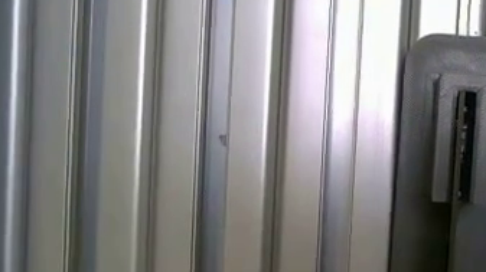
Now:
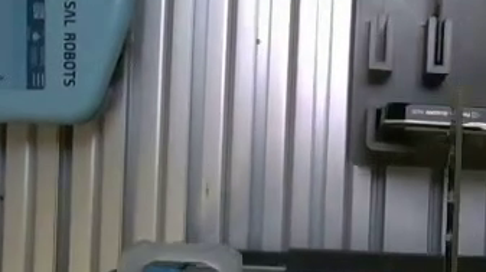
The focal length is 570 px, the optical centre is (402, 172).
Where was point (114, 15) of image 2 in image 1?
out of view
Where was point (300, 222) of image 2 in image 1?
out of view
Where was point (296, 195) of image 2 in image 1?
out of view
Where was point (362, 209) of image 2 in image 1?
out of view
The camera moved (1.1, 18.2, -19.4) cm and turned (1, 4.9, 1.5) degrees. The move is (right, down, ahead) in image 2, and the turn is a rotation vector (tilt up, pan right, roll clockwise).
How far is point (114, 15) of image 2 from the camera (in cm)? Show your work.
In image 1: out of view, so can't triangulate
Depth ≈ 32.2 cm
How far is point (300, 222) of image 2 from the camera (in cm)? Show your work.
In image 1: out of view, so can't triangulate
Depth ≈ 37.4 cm
